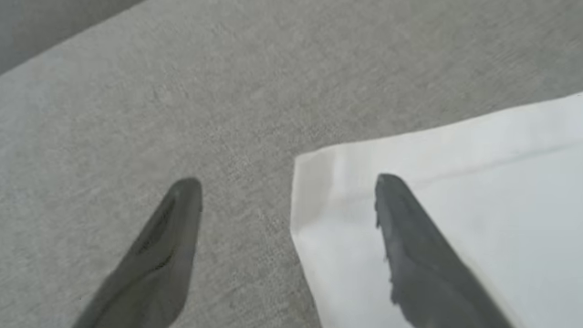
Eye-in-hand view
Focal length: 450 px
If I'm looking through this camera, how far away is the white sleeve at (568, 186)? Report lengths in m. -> I'd say 0.134m.
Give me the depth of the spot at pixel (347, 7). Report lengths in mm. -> 177mm or so.
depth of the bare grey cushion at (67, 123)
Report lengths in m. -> It's 0.171m away.
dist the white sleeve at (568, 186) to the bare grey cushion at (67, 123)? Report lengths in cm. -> About 17.6cm apart.
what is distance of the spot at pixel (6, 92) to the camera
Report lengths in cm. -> I'd say 18.7cm.
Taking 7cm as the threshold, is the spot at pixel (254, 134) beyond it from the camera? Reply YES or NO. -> YES
